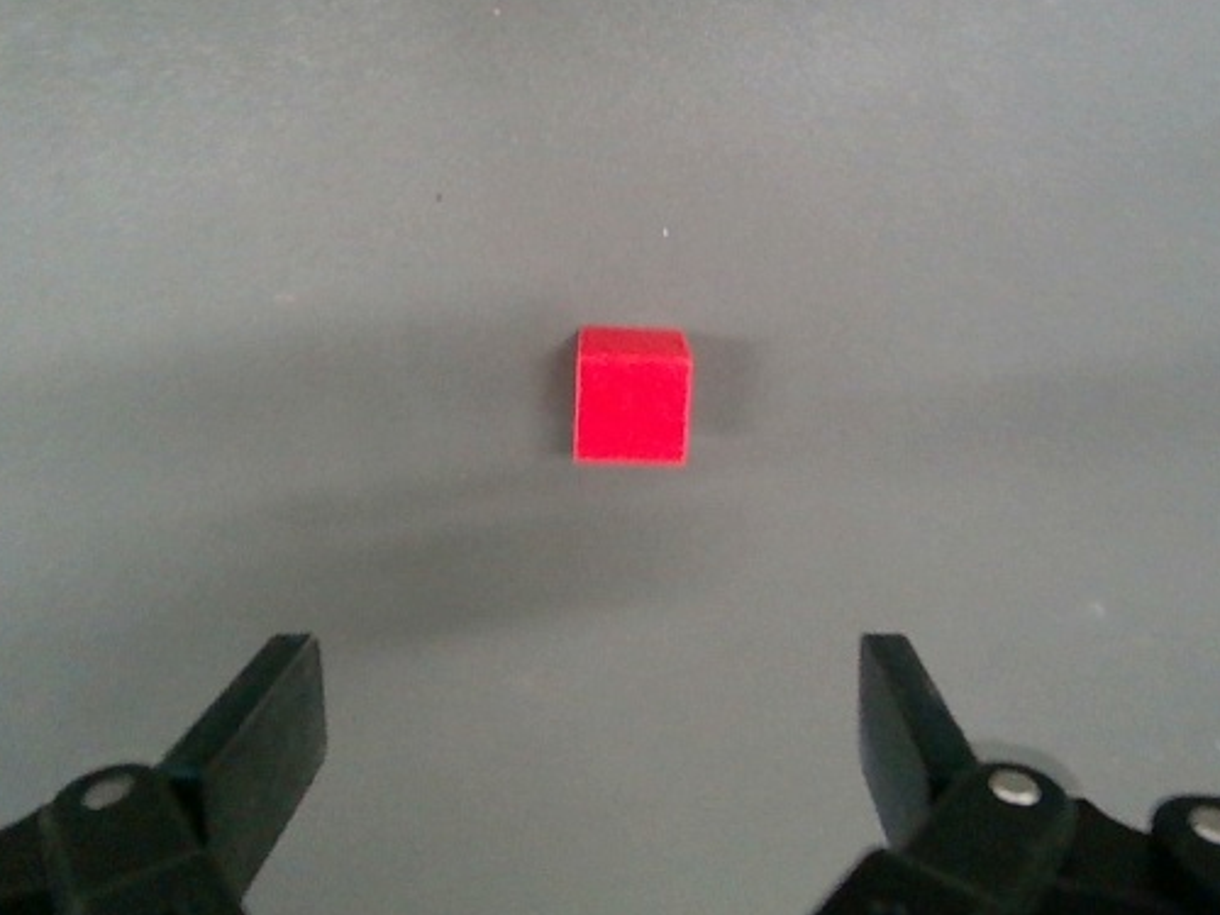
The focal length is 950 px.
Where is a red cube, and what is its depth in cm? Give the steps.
Location: (635, 372)
Opposite edges: (578, 394), (690, 398)
Apparent size = √((690 − 578)² + (398 − 394)²) = 112 px
True size ≈ 3.5 cm
Distance from the camera = focal length × true size ÷ apparent size = 950 × 3.5 ÷ 112 = 29.7 cm
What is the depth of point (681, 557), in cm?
34.6
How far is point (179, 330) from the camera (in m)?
0.32
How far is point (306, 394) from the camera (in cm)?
32.5
